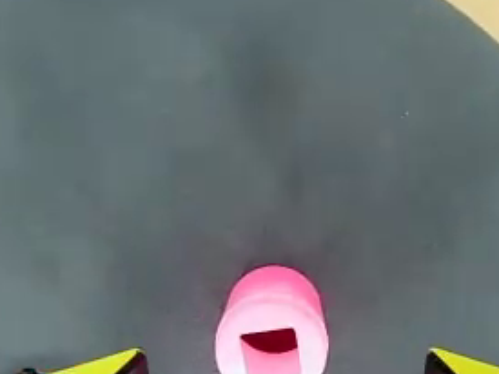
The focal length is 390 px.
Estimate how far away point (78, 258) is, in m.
0.16
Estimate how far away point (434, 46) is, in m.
0.16
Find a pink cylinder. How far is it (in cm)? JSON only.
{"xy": [271, 333], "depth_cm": 11.4}
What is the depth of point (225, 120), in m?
0.16
